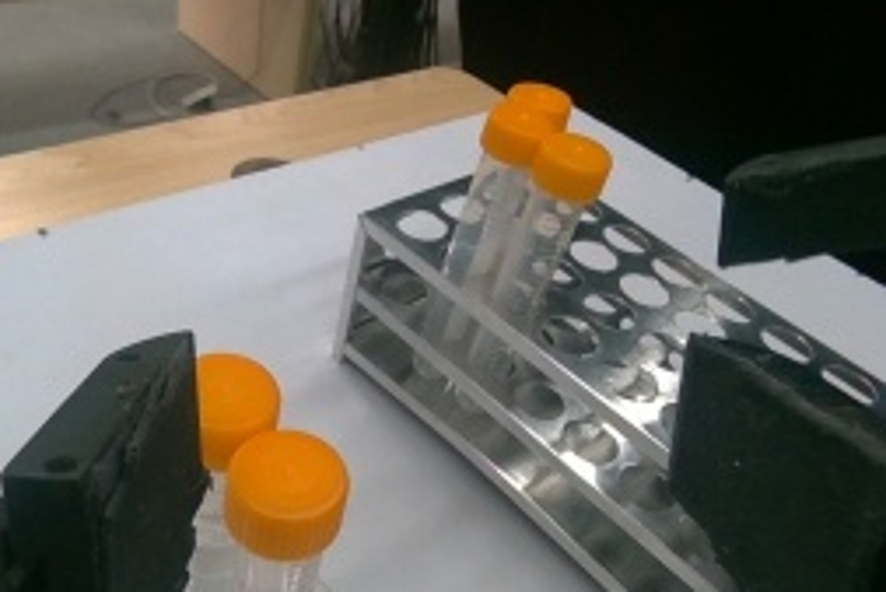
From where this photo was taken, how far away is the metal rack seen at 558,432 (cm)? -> 25.6cm
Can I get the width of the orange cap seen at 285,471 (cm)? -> 1.9cm
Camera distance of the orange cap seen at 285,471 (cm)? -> 12.8cm
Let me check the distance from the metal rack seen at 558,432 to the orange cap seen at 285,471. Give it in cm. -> 15.0cm
